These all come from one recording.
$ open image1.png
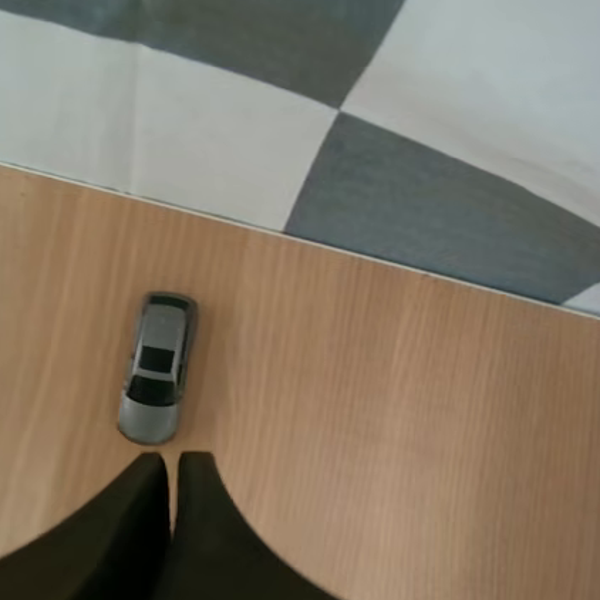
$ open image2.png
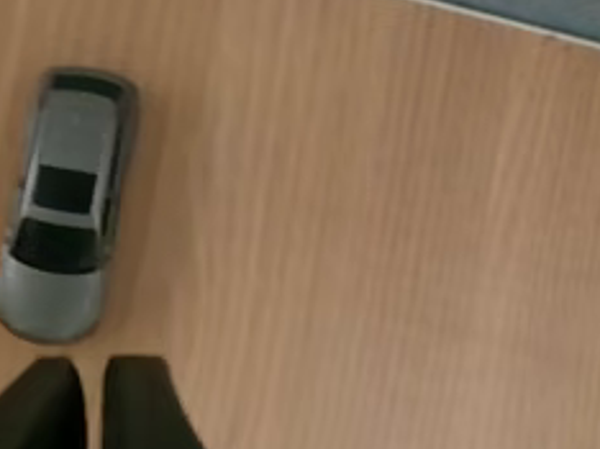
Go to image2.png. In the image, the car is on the left.
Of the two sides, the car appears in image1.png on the left.
